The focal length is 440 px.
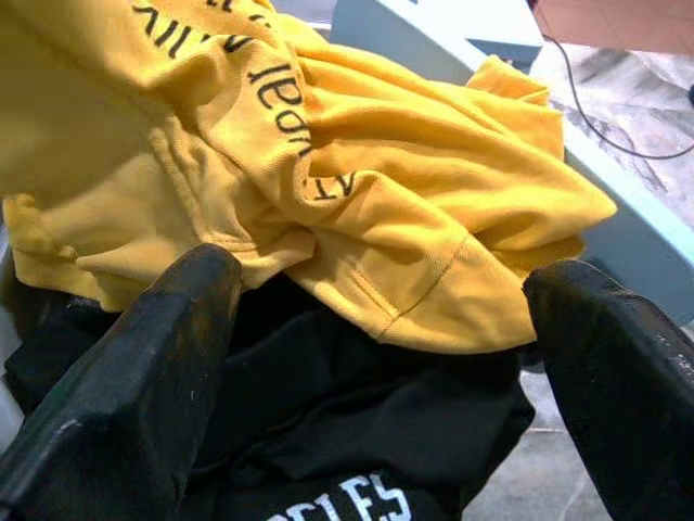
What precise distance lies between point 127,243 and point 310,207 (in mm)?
94

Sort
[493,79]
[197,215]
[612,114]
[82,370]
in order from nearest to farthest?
1. [82,370]
2. [197,215]
3. [493,79]
4. [612,114]

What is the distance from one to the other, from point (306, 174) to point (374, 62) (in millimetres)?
94

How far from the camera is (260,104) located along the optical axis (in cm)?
20.0

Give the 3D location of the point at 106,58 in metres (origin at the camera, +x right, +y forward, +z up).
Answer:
(-0.103, 0.190, 0.087)

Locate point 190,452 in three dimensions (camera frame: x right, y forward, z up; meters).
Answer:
(-0.026, 0.075, -0.033)

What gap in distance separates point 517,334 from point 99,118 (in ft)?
0.71

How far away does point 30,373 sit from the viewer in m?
0.22

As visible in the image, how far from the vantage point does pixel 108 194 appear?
0.21 metres

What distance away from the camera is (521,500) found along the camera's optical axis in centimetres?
76.4

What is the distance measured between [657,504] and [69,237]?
0.25m

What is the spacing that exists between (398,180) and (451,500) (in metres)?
0.16

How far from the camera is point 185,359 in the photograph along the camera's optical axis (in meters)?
0.07

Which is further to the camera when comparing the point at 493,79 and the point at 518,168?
the point at 493,79

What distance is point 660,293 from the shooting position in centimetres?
27.6

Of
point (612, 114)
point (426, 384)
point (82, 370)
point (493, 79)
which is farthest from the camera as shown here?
point (612, 114)

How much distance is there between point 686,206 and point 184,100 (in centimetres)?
135.6

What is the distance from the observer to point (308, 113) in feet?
0.70

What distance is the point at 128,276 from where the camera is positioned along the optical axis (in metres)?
0.21

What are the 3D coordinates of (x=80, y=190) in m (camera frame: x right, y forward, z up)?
(-0.130, 0.217, 0.033)

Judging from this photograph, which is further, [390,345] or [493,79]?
[493,79]

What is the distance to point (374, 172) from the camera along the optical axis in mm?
208

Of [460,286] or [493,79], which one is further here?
[493,79]
